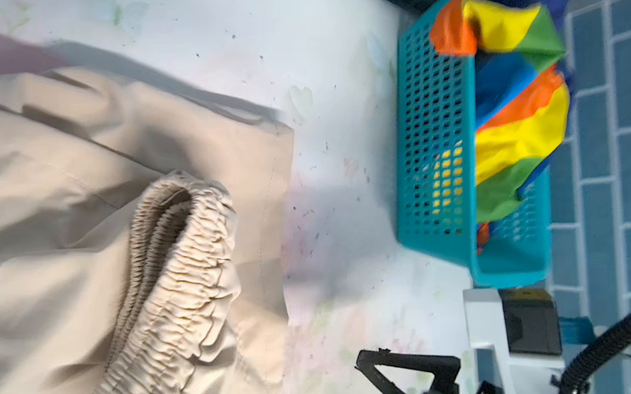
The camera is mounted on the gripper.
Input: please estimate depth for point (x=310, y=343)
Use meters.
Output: 0.384 meters
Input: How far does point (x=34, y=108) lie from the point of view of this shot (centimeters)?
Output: 18.3 centimeters
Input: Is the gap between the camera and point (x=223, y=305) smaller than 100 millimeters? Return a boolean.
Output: false
